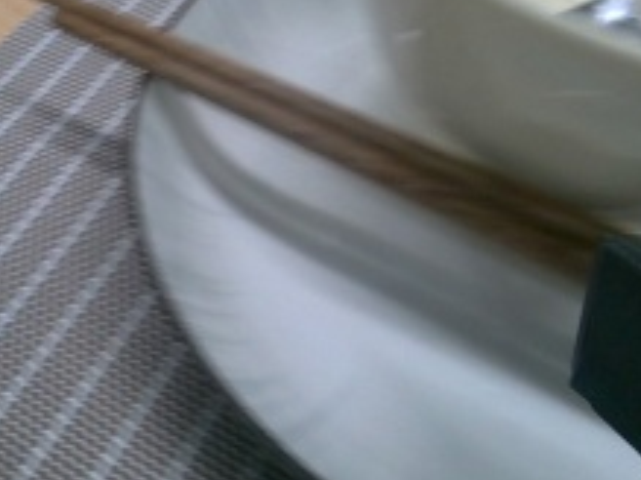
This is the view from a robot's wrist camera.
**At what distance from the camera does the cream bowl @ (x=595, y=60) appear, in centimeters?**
9.2

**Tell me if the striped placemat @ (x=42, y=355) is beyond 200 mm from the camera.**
No

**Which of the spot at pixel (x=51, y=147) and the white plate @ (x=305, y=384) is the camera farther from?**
spot at pixel (x=51, y=147)

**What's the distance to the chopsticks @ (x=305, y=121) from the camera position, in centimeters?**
12.9

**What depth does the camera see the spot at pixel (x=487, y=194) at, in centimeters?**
12.2

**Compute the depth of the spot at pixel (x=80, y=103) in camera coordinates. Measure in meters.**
0.170

